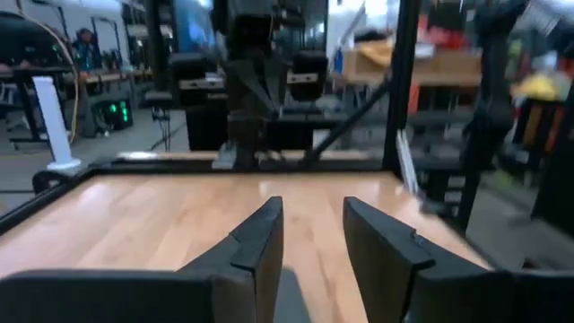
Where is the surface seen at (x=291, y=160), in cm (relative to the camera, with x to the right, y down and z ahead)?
(0.4, -1.2, 77.6)

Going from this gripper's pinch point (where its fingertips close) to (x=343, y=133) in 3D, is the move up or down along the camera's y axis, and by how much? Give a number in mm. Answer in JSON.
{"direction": "up", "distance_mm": 99}

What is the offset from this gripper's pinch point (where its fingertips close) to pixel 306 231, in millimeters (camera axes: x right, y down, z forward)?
(18, 95, 382)

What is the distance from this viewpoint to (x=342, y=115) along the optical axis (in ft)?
3.743

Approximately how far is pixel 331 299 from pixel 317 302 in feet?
0.064

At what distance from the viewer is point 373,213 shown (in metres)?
0.090

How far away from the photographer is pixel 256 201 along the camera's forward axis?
59.1 cm

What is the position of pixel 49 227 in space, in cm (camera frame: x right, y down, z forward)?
(-41.1, 10.8, 49.2)

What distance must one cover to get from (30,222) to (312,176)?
565mm

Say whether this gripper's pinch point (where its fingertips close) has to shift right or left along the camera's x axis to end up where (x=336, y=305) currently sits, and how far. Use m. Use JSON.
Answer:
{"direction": "right", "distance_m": 0.046}

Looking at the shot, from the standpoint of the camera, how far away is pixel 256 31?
335mm

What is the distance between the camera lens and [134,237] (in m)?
0.466

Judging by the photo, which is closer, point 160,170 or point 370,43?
point 160,170

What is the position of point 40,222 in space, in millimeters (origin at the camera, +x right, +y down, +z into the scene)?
(-440, 102, 507)

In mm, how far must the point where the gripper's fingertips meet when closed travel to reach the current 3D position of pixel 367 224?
28

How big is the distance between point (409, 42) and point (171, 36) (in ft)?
2.698

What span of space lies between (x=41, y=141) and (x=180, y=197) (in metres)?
4.540

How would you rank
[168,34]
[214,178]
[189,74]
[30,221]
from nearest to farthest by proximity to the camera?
[189,74]
[30,221]
[214,178]
[168,34]

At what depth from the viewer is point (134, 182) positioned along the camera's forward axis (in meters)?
0.675

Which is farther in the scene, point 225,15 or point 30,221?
point 30,221

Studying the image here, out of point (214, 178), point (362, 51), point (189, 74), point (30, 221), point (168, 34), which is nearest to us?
point (189, 74)

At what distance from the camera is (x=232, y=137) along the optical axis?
709 mm

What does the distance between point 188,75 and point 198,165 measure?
1.480ft

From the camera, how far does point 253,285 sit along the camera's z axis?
5.8cm

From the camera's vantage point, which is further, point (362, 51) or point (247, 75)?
point (362, 51)

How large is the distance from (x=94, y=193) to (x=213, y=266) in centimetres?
69.2

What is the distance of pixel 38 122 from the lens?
385.4 centimetres
